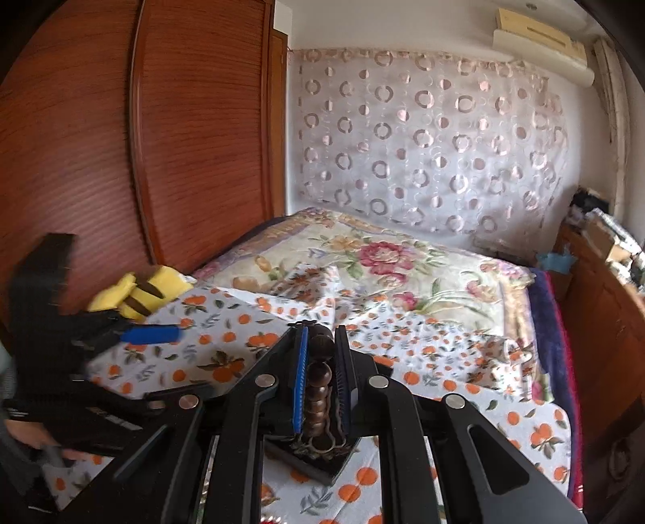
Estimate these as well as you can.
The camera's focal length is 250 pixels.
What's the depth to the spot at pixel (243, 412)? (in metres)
0.06 meters.
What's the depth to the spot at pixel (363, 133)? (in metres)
1.77 meters.
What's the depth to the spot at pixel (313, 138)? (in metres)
1.97 meters.
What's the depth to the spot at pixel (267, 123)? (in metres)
1.11 meters.
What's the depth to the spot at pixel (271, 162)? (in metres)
1.25 meters.
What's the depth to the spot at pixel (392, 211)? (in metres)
1.98 meters.
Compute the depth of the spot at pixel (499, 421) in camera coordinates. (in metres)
0.20 meters.
